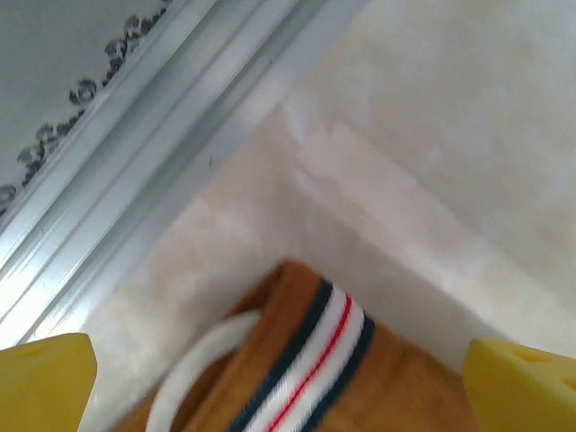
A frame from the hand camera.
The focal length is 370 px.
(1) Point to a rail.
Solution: (170, 112)
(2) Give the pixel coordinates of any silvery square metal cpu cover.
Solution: I'd need a view that shows the silvery square metal cpu cover, and this one doesn't.
